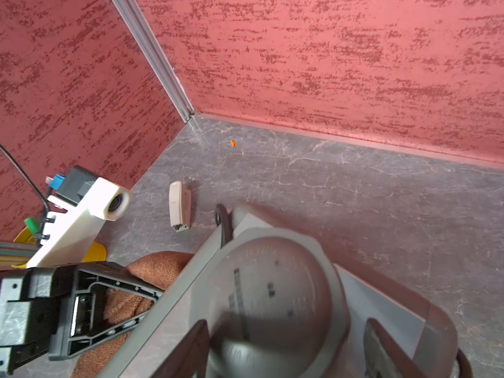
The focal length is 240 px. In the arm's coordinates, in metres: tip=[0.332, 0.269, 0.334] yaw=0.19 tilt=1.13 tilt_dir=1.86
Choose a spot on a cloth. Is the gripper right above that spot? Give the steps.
Cloth: pixel (159, 267)
Where the gripper would land: (284, 336)
Offset right in the image ~ -0.132 m
Offset up in the image ~ 0.067 m
Image right, in the arm's axes = (cos(yaw), sin(yaw)) = (cos(0.19), sin(0.19)) = (0.982, 0.189)
Image up, in the arm's axes = (-sin(yaw), cos(yaw)) = (-0.189, 0.982)
Move = offset right * image right + offset up * image up = -0.132 * (0.982, 0.189) + 0.067 * (-0.189, 0.982) = (-0.142, 0.041) m
Goal = tip + move = (0.332, 0.269) + (-0.142, 0.041) = (0.190, 0.310) m
Length of the move = sqrt((-0.142)**2 + 0.041**2) = 0.148 m
Lined up (within 0.02 m)? 0.148 >= 0.02, so no
